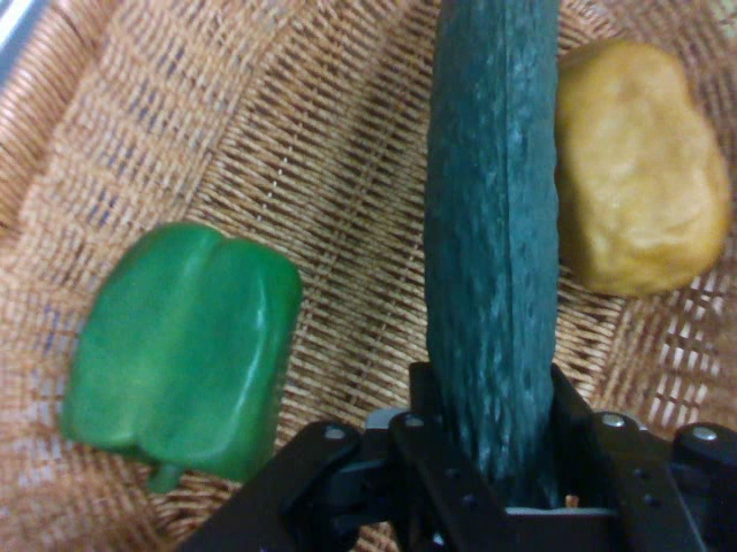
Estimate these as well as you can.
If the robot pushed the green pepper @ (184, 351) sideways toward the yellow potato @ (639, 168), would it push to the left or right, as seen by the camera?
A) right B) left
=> A) right
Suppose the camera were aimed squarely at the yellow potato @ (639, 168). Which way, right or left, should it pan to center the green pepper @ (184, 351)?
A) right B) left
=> B) left
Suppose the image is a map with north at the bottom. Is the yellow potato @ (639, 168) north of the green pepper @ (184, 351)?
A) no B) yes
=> A) no
